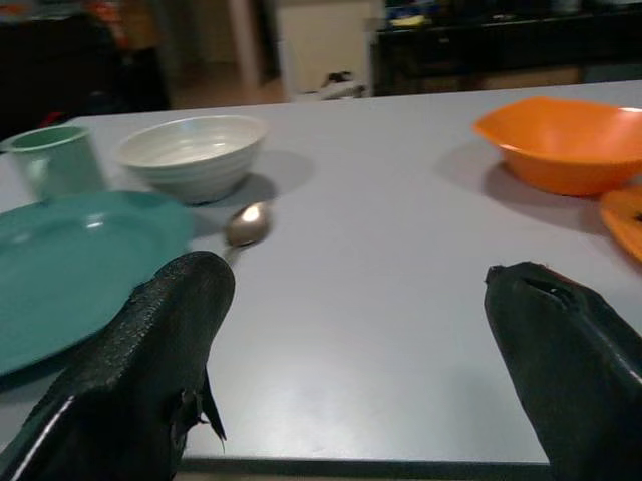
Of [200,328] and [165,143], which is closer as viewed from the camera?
[200,328]

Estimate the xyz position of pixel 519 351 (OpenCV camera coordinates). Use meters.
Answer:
(0.041, 0.024, 0.086)

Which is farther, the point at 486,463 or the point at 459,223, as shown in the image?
the point at 459,223

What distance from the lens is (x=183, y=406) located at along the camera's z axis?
73 mm

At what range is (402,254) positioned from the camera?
337mm

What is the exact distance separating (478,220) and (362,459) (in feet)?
0.803

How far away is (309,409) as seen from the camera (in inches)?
8.69

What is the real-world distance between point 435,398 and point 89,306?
24.5 cm

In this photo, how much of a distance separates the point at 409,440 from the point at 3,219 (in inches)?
15.30

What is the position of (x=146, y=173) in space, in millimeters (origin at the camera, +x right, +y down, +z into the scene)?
(-167, -62, 384)

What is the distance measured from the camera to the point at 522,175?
15.86 inches

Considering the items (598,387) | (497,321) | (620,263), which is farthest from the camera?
(620,263)

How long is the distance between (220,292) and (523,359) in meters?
0.067

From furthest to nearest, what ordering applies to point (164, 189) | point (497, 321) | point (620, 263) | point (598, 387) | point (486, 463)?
point (164, 189) > point (620, 263) > point (486, 463) > point (497, 321) > point (598, 387)

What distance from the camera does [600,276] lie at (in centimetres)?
29.2

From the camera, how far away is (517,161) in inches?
15.14

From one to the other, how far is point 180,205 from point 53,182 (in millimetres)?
143

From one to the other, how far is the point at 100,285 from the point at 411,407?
0.806ft

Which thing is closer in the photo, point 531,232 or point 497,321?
point 497,321

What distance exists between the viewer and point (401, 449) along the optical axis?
0.657 feet

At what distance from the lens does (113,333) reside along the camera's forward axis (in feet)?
0.212

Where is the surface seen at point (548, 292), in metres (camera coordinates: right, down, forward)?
(0.043, 0.010, 0.078)

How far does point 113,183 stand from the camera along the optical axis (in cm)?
49.6
